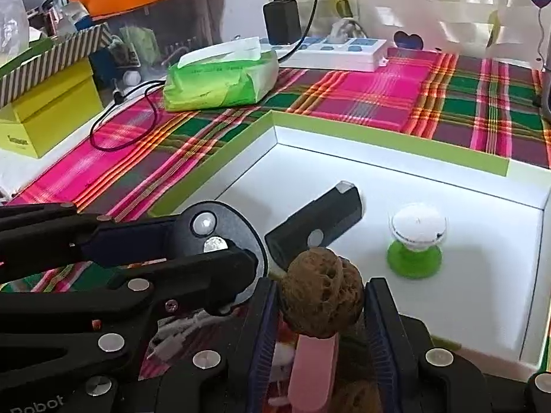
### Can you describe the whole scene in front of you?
I see a table covered with a colorful plaid cloth, with a shallow white box with green edges on it holding a dark object and a green and white item. My black gripper is in the foreground with a round, brown, wrinkled object between its fingers. Farther back there are a green and white soft packet, a yellow box, a black cable and a white power strip.

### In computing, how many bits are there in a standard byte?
Eight bits.

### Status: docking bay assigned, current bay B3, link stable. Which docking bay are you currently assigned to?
Bay B3.

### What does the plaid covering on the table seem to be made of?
It seems to be made of woven fabric.

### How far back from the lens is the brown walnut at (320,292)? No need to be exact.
4 inches

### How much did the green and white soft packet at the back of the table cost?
I can't tell its price from a photo.

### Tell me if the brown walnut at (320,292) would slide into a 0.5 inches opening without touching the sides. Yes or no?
No

